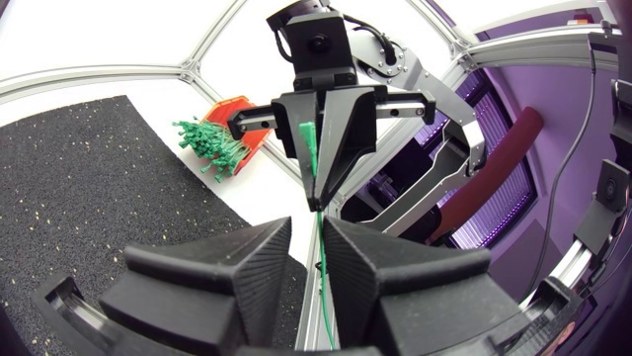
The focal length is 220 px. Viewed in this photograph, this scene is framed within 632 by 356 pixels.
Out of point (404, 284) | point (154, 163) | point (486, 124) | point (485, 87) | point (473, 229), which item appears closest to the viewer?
point (404, 284)

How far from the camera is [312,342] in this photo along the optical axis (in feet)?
0.911

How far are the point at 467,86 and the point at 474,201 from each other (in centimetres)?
138.4

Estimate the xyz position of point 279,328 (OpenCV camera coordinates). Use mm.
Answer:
(-43, 266, 282)

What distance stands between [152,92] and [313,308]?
66.5 cm

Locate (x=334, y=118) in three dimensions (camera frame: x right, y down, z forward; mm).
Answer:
(18, -28, 146)

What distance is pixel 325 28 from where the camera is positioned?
6.92 inches

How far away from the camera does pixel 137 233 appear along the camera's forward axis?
234 millimetres

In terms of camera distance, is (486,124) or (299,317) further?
(486,124)

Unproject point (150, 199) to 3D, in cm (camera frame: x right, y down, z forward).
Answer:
(-25.0, 6.1, 29.2)

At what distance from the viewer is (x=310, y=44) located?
0.613 feet

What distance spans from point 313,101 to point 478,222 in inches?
131.45

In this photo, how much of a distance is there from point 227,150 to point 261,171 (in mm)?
241

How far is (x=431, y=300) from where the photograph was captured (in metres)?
0.037

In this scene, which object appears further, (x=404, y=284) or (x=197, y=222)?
(x=197, y=222)

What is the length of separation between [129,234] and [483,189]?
259.5 centimetres

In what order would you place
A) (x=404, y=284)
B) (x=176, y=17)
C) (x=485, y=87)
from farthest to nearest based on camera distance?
(x=485, y=87), (x=176, y=17), (x=404, y=284)

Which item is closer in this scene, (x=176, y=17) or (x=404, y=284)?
(x=404, y=284)

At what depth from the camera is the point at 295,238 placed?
52.6cm

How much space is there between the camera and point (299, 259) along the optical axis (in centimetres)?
47.5

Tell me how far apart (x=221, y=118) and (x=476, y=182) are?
2412mm

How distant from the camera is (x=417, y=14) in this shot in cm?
58.9

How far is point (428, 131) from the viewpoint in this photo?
2142 millimetres
